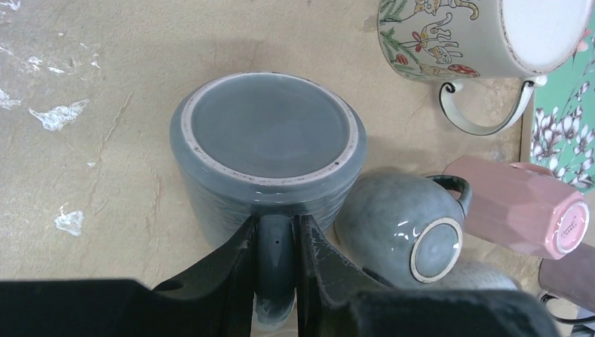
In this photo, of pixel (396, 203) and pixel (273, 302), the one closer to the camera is pixel (273, 302).
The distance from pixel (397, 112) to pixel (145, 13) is 22.3 centimetres.
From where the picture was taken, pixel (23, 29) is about 18.5 centimetres away.
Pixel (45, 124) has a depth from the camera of 19.8 centimetres.
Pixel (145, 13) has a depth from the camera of 20.7 centimetres.
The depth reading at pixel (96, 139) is 21.1 centimetres.
